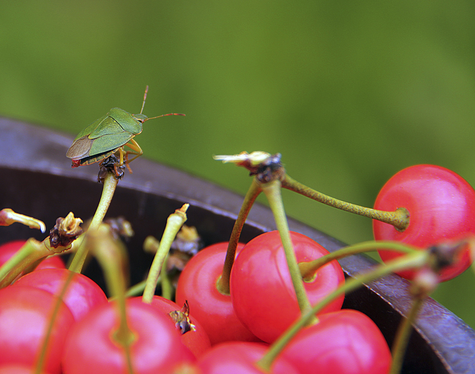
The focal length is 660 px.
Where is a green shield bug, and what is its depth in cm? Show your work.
Position in the image: (109, 137)
Edges: (70, 158), (184, 114)
Size in the image = sqrt((184 - 70)^2 + (158 - 114)^2) = 122 px
Physical size: about 2.1 cm
Depth = focal length * physical size / size in the image = 660 * 2.1 / 122 = 11.4 cm
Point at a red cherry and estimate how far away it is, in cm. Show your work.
Position in the image: (275, 283)
Edges: (234, 307), (327, 252)
Size in the image = sqrt((327 - 234)^2 + (307 - 252)^2) = 108 px
Physical size: about 1.7 cm
Depth = focal length * physical size / size in the image = 660 * 1.7 / 108 = 10.4 cm
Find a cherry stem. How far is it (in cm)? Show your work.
Position in the image: (342, 289)
Edges: (257, 363), (425, 250)
Size in the image = sqrt((425 - 257)^2 + (363 - 250)^2) = 202 px
Physical size: about 2.6 cm
Depth = focal length * physical size / size in the image = 660 * 2.6 / 202 = 8.5 cm
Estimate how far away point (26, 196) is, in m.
0.146
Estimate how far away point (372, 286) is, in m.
0.115
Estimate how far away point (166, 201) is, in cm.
14.4
